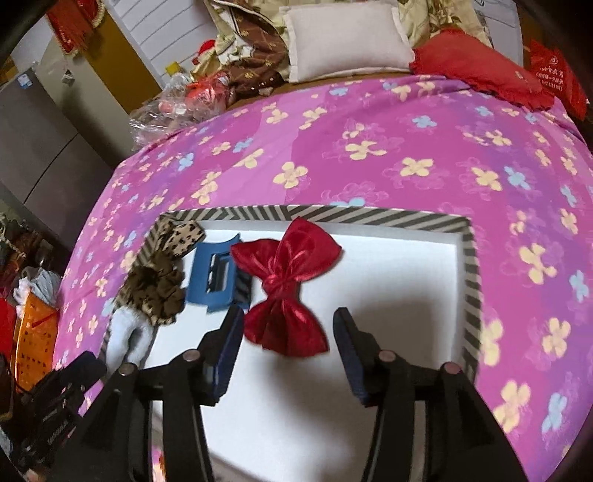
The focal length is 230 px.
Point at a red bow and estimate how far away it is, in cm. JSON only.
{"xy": [289, 286], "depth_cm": 16.7}
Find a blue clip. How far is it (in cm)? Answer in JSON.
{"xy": [213, 274], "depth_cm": 19.0}
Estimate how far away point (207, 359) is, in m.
0.07
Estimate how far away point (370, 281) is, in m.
0.16
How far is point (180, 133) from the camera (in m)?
0.57
